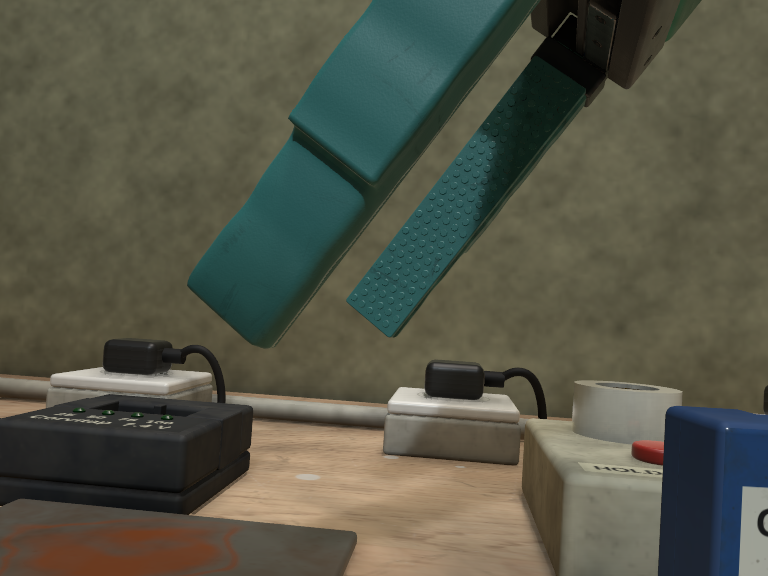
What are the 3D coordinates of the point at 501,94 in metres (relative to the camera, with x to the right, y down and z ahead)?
(0.118, -0.195, 0.672)

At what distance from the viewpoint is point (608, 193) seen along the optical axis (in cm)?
65.7

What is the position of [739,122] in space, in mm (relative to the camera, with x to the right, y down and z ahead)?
(344, -160, 647)

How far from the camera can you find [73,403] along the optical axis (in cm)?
33.0

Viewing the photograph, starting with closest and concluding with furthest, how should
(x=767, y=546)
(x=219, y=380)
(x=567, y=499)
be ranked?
(x=767, y=546), (x=567, y=499), (x=219, y=380)

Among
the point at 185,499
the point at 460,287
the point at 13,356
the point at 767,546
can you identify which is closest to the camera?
the point at 767,546

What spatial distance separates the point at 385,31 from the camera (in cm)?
13.7

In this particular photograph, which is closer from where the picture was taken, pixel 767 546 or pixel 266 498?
pixel 767 546

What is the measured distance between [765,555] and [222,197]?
2.103ft

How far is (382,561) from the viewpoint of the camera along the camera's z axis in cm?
24.4

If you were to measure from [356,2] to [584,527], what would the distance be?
0.606 metres

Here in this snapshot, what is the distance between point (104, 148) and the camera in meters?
0.713

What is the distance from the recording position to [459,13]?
0.435 ft

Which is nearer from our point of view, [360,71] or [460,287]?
[360,71]

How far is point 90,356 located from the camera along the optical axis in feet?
2.311

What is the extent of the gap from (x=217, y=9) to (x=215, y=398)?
42.4cm

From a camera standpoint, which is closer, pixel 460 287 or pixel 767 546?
pixel 767 546

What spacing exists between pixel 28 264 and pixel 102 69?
0.224 metres

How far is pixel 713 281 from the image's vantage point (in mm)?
643

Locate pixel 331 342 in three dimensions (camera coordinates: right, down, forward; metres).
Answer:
(-0.053, 0.055, 0.679)

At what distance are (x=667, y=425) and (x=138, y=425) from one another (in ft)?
0.720

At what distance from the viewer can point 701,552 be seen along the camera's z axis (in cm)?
12.2

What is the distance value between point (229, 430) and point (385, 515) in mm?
86
